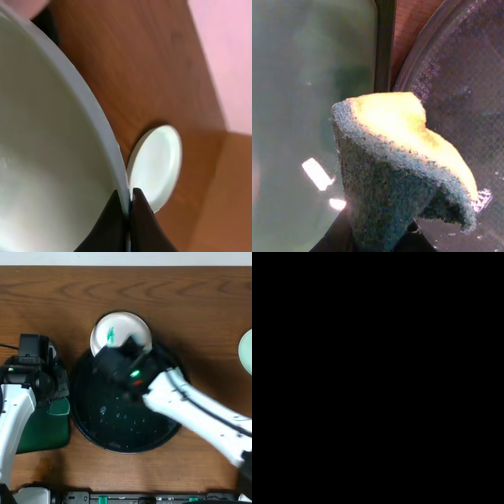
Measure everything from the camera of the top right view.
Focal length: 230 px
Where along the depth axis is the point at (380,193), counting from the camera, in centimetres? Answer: Approximately 6.1 centimetres
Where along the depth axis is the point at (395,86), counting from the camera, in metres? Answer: Approximately 0.170 metres
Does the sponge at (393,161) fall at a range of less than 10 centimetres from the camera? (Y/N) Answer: Y
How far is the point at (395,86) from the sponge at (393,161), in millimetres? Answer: Approximately 118 millimetres
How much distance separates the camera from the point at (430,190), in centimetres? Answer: Approximately 6.1 centimetres
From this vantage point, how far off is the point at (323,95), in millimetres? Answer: Approximately 174 millimetres
